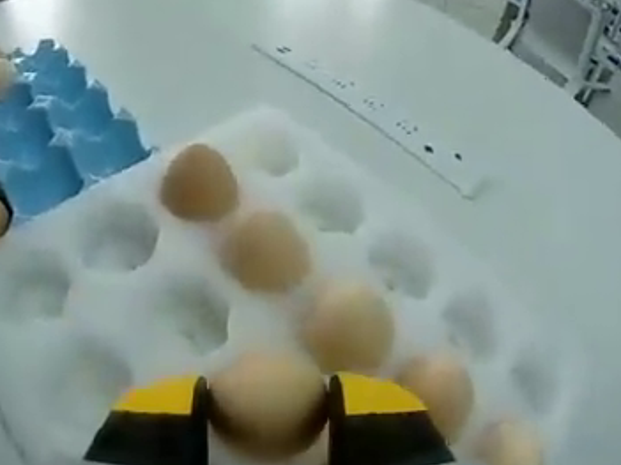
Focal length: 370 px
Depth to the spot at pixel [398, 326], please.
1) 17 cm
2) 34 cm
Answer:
1) 17 cm
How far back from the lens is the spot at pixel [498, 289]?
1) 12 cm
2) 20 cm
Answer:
2) 20 cm
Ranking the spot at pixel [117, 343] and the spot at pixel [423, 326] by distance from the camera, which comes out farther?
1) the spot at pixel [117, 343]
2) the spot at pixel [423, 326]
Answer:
2) the spot at pixel [423, 326]
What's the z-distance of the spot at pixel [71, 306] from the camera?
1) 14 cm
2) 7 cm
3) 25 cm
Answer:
1) 14 cm
